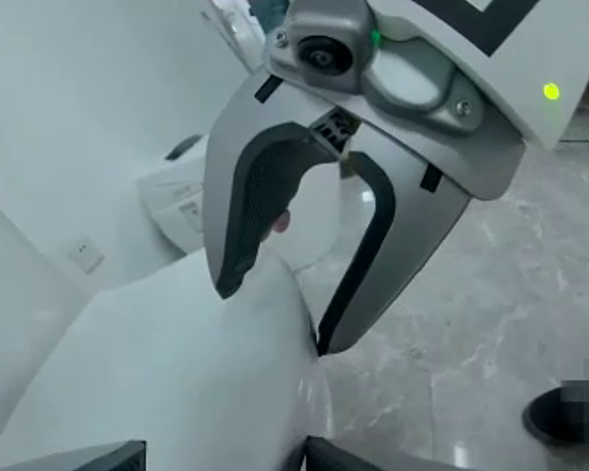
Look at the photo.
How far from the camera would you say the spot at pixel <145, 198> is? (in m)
0.845
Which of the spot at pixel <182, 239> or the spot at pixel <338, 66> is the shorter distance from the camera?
spot at pixel <338, 66>
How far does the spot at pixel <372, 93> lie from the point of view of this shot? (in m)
0.092
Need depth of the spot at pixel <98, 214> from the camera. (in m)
0.729
